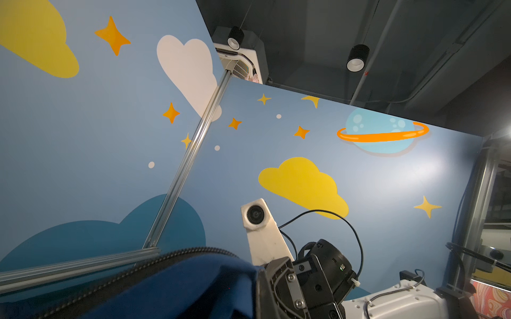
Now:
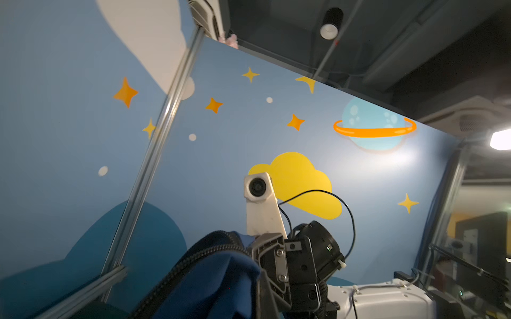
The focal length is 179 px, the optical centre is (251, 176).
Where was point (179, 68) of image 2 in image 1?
[211, 99]
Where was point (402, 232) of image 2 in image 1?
[424, 239]
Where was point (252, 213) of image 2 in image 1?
moved
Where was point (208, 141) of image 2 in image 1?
[228, 150]
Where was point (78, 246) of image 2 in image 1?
[129, 217]
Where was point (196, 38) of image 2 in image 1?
[224, 78]
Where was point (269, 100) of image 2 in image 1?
[278, 116]
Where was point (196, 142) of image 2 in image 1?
[220, 152]
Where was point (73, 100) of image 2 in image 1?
[140, 113]
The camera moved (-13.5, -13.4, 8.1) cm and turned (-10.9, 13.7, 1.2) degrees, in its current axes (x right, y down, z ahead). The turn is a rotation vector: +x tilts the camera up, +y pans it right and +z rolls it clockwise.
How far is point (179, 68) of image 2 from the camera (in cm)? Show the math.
In image 1: (211, 99)
Lens distortion: small, but non-square pixels can throw off triangulation
Depth ≈ 62.0 cm
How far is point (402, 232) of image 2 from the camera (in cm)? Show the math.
In image 1: (424, 239)
Lens distortion: small
Without the rotation = (424, 239) rotated by (10.9, -13.7, -1.2) degrees = (352, 193)
Shift in x = 352 - 402 = -50 px
Pixels from centre = 352 - 251 = 101 px
Depth = (focal length × move right - pixels from centre × move ahead) / shift = (179 × (-13.5) - 101 × 8.1) / (-50) = (-2416.5 - 818.1) / (-50) = -3234.6 / (-50) = 64.7 cm
